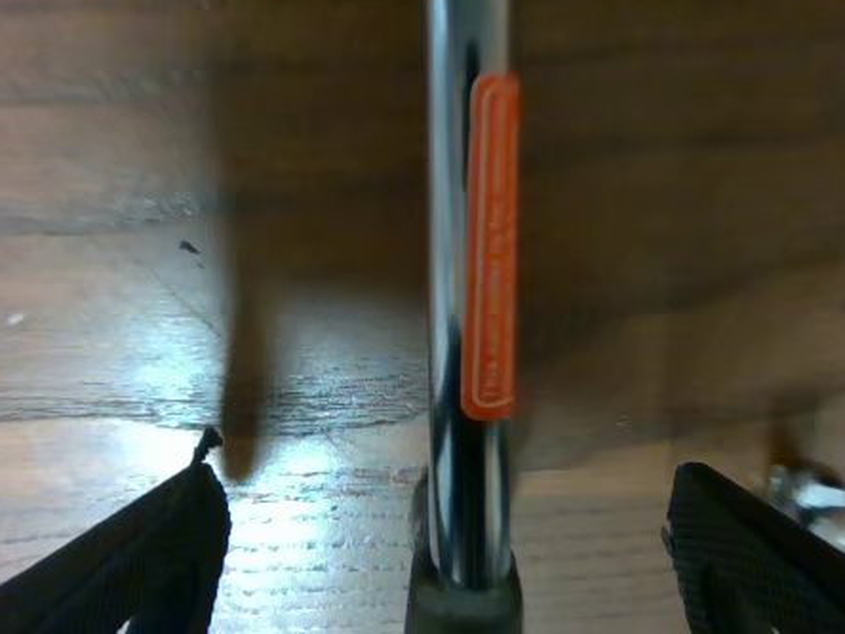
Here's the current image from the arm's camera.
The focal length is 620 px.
Lining the jaws up with the orange label near (490, 328) requires a translation of 0.5 cm to the right and 4.1 cm up.
In the plane normal to the approach direction, the tool must move to align with the chrome bar near (459, 511) by 0.2 cm to the right and 2.1 cm up.
Looking through the camera, the chrome bar near (459, 511) is about 6.8 cm away.
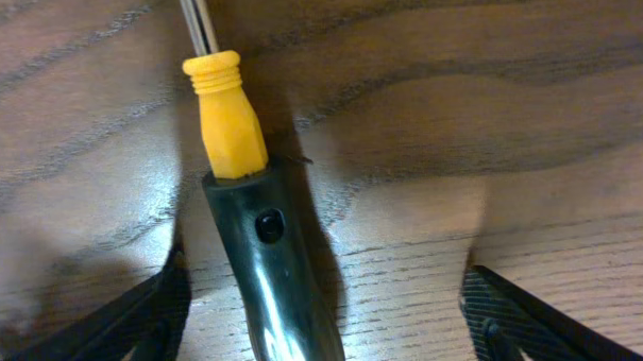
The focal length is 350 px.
Looking through the camera, the screwdriver near (289, 320) is about 7.9 cm away.
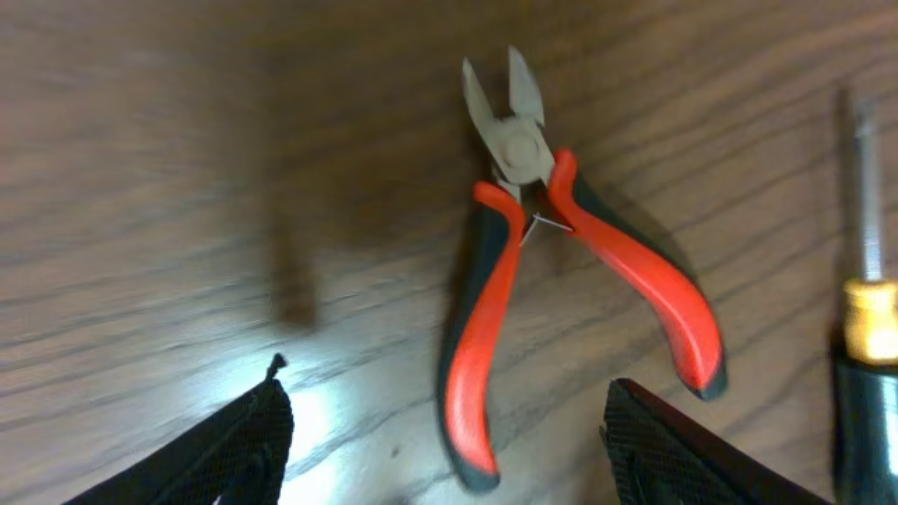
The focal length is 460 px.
Looking through the camera, the screwdriver near (867, 362) is about 12.9 cm away.
